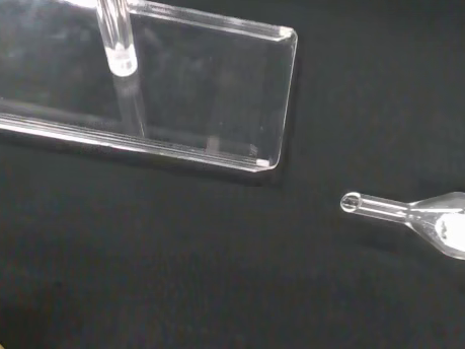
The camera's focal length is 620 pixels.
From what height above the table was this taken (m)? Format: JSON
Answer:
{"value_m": 0.330}
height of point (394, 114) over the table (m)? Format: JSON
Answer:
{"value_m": 0.000}
